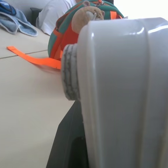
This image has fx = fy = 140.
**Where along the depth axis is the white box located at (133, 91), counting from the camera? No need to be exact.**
Roughly 5 centimetres.

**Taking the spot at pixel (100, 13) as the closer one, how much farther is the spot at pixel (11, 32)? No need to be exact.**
Around 19 centimetres, I think.

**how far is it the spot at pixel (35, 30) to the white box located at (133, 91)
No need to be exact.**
Somewhere around 62 centimetres.

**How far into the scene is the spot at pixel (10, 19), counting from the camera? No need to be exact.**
The camera is 55 centimetres from the spot at pixel (10, 19).

